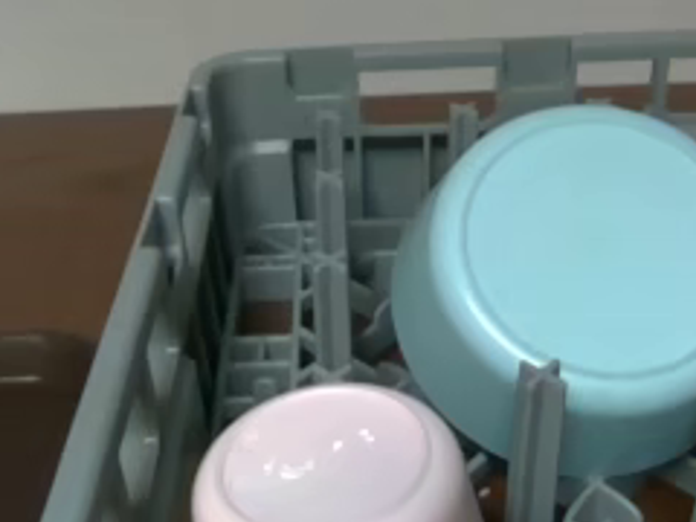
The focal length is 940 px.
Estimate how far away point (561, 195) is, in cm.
27.6
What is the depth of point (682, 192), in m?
0.27
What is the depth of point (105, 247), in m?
0.47
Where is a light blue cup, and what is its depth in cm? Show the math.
Location: (584, 247)
Edge pixels: (497, 453), (658, 122)
Span in the image = √((658 - 497)² + (453 - 122)²) = 368 px
Physical span ≈ 11.0 cm
Distance from the camera = focal length · physical span / span in the image = 940 · 11.0 / 368 = 28.1 cm
